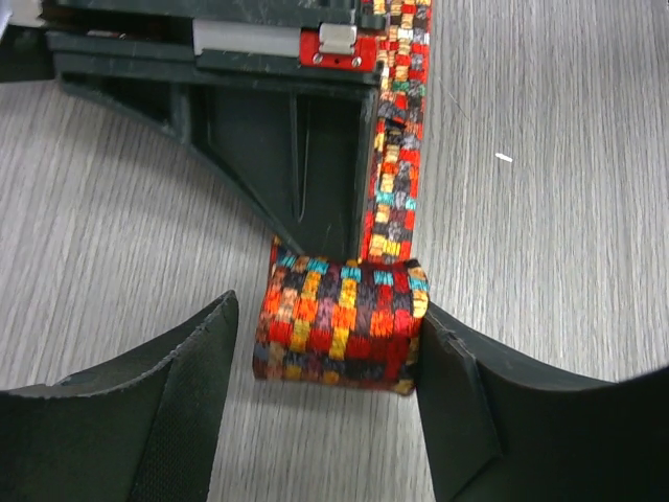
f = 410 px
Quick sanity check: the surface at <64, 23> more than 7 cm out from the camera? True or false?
true

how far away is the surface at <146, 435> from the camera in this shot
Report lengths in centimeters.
7.3 cm

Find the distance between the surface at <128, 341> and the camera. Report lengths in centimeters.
16.0 cm

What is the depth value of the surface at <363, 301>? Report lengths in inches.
5.1 in

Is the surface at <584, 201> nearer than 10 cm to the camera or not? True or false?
false

